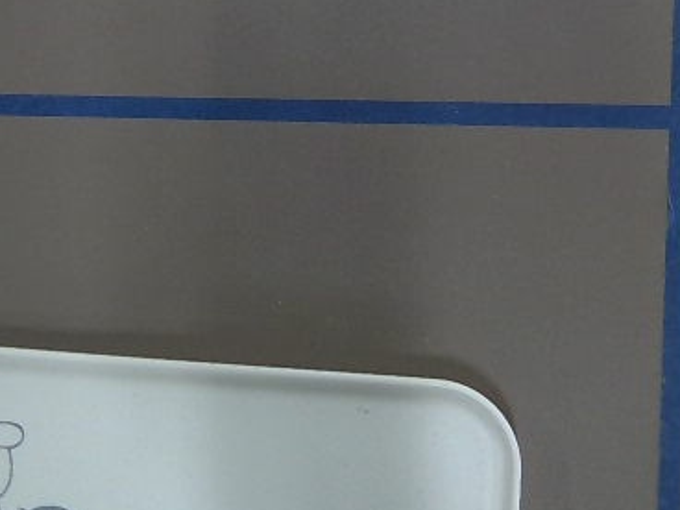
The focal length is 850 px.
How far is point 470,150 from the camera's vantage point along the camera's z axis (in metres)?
0.368

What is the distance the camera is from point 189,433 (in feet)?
1.257

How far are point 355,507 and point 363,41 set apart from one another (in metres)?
0.203

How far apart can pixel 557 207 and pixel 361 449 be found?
13.4 centimetres

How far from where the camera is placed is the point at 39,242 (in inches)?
15.35

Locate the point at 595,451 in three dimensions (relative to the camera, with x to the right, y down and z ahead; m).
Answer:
(0.107, 0.082, 0.369)

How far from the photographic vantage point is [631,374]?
36.5 centimetres

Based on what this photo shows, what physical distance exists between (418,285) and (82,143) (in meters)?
0.166

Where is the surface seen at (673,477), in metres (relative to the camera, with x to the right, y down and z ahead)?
(0.138, 0.092, 0.366)

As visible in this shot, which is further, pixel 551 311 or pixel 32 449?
pixel 32 449

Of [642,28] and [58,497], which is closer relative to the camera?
[642,28]

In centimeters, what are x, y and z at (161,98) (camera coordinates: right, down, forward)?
(-8.1, -7.1, 38.1)

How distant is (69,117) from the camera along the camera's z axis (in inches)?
15.18

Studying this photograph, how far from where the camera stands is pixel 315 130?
37.4cm

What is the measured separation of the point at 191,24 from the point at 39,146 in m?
0.090

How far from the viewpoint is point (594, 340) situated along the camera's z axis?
14.42 inches

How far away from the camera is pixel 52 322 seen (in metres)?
0.391

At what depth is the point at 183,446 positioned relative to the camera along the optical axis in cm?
38.4

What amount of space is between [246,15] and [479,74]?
0.107 meters

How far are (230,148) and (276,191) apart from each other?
0.093 ft
